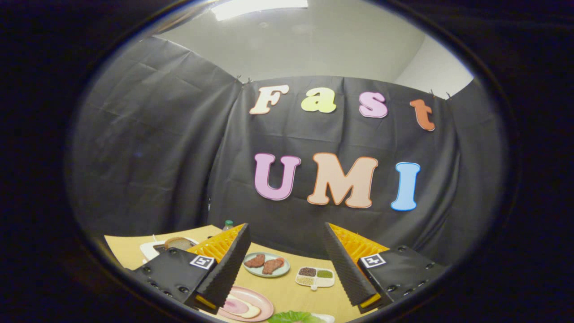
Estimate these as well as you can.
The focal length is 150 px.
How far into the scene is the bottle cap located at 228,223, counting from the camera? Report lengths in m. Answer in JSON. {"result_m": 0.512}
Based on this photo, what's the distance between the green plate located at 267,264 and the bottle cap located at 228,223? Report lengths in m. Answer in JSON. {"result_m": 0.267}
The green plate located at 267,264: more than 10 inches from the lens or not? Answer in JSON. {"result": true}
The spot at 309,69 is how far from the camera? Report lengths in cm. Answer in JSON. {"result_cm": 163.5}
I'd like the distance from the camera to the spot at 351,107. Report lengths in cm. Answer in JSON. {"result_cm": 77.5}
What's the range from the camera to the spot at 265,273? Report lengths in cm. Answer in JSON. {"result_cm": 42.4}
